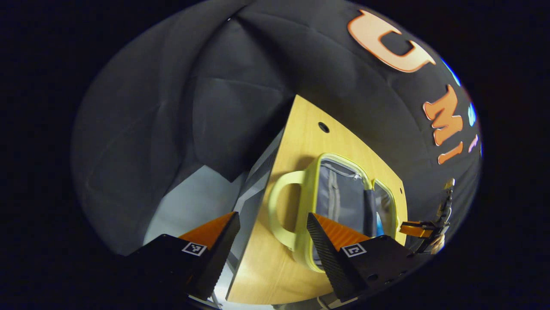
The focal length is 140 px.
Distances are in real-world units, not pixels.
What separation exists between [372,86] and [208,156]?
3.034 ft

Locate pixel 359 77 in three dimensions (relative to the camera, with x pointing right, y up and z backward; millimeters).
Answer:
(302, 320, -337)

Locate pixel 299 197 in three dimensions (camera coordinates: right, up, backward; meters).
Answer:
(0.049, -0.091, -0.260)

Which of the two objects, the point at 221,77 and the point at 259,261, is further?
the point at 221,77

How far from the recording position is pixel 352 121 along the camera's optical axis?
21.15 inches

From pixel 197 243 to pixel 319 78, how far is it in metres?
0.582

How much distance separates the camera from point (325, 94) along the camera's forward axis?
0.479 meters

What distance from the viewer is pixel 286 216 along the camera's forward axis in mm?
228

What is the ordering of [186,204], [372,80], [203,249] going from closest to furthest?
1. [203,249]
2. [372,80]
3. [186,204]

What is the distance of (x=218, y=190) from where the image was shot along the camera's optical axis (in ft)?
2.922

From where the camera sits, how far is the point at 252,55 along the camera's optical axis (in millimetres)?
364

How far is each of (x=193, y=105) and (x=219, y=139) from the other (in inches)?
10.31

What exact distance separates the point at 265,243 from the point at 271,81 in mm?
586

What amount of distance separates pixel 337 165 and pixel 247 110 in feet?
1.519

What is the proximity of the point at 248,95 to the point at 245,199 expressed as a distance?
0.654 meters

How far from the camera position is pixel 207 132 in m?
0.621

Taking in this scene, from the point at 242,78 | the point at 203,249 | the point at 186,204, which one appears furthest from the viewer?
the point at 186,204

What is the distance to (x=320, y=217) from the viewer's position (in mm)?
129

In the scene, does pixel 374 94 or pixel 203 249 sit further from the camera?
pixel 374 94

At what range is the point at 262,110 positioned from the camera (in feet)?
1.943

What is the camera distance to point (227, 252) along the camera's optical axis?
8.6 cm

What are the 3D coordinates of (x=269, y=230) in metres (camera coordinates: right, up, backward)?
(-0.008, -0.138, -0.200)
